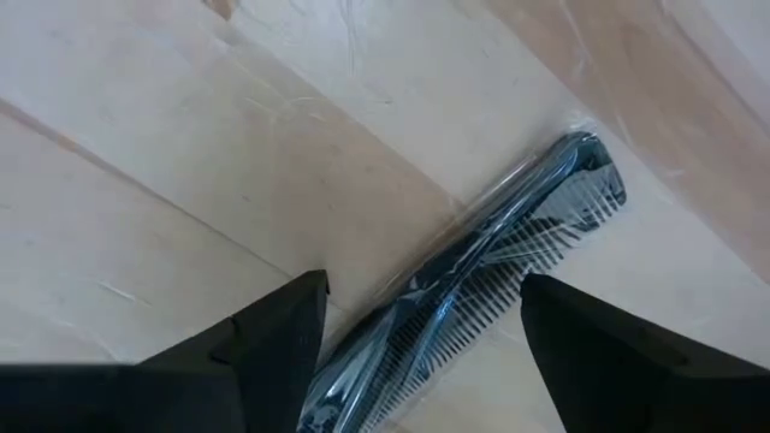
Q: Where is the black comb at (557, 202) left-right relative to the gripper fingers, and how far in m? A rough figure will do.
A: 0.03 to the right
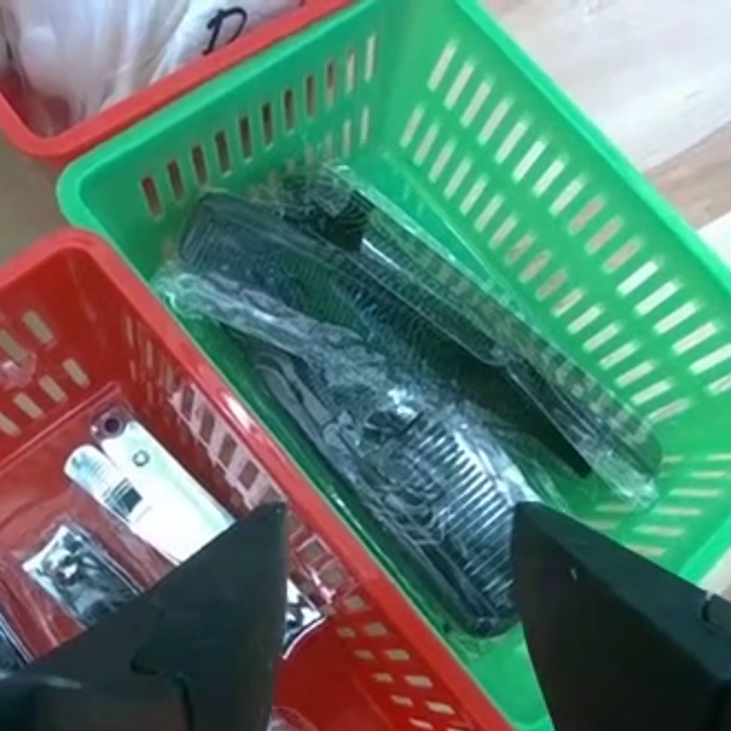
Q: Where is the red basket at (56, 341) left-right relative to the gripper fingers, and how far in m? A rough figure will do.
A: 0.08 to the left
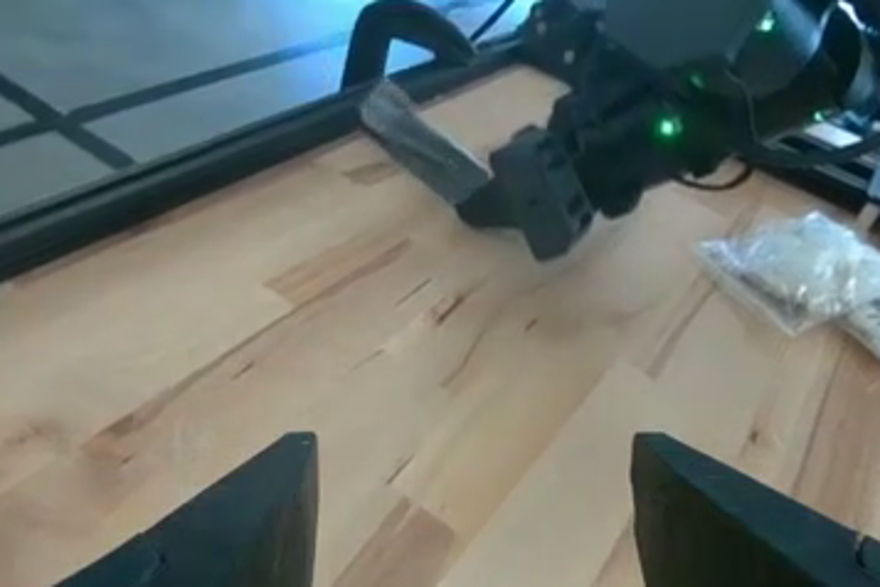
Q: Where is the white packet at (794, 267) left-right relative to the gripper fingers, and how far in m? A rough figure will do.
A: 0.21 to the right
